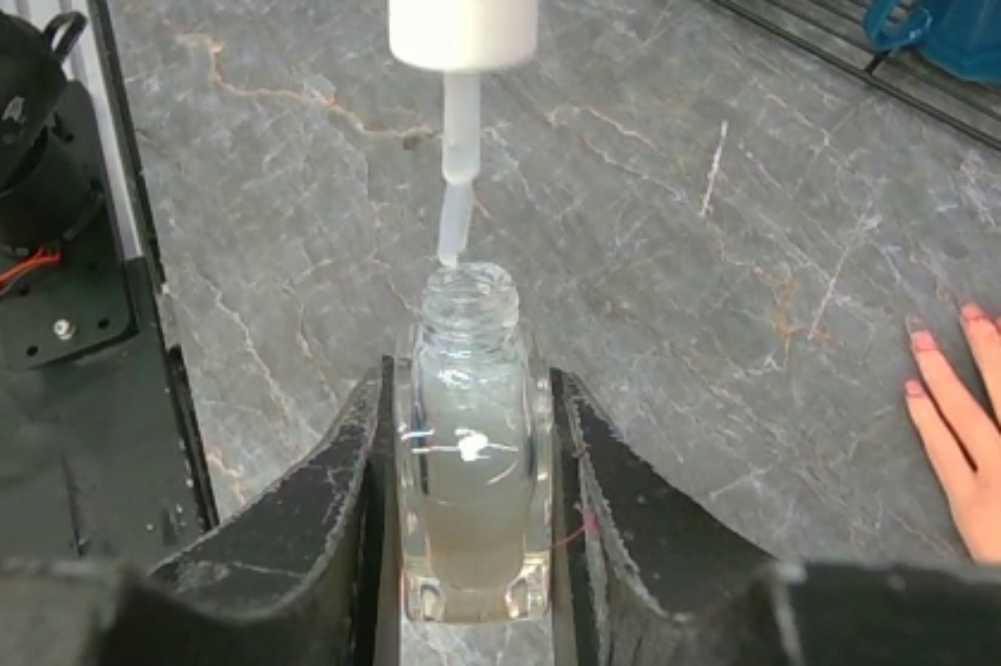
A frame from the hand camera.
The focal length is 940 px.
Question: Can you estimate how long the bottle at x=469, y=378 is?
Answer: 2 inches

